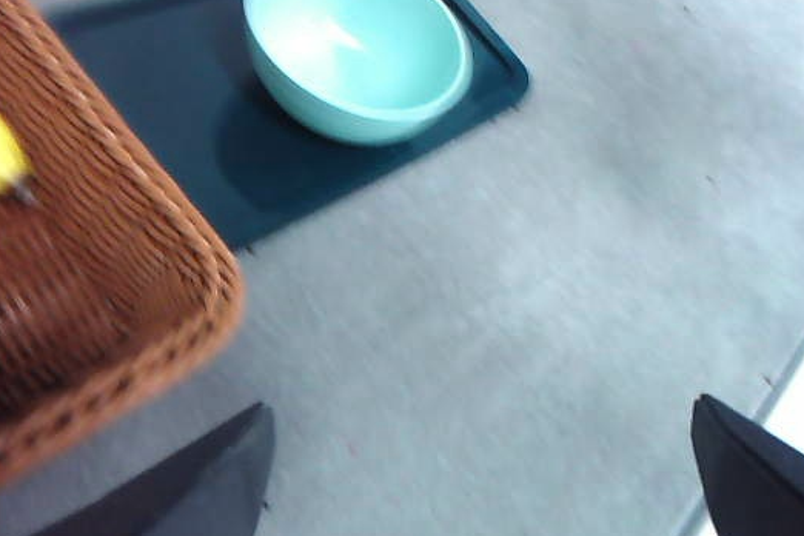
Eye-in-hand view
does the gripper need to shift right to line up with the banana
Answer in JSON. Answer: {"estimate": false}
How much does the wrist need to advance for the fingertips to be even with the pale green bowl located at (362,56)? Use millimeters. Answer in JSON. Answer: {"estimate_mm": 345}
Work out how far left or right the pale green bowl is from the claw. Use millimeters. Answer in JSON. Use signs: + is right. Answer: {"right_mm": -78}
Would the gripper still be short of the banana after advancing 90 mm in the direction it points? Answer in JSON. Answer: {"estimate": true}
